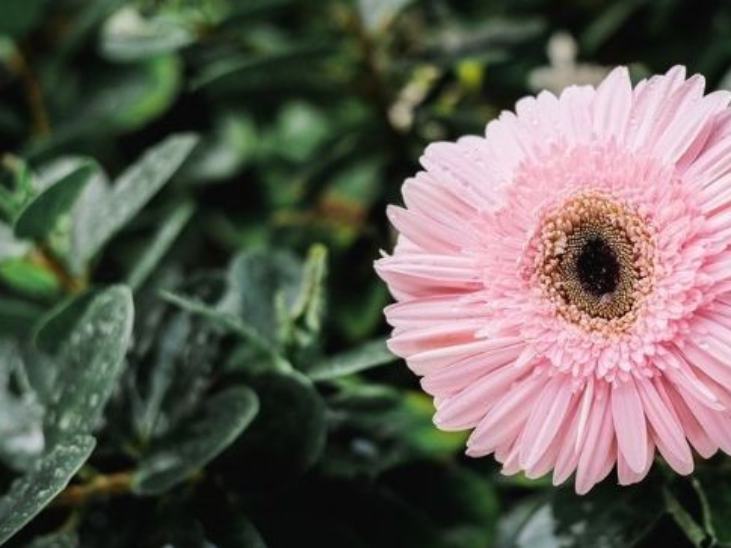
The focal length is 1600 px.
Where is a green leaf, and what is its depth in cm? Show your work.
Position in the image: (89, 360)
Edges: (58, 440), (115, 286)
Size in pixels = sqrt((115 - 58)^2 + (440 - 286)^2) = 164 px
Actual size: about 4.0 cm
Distance from the camera = focal length * actual size / size in pixels = 1600 * 4.0 / 164 = 39.0 cm
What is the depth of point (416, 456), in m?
0.43
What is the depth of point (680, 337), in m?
0.35
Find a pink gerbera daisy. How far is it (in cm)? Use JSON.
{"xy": [606, 277], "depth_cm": 37.5}
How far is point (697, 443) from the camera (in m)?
0.35
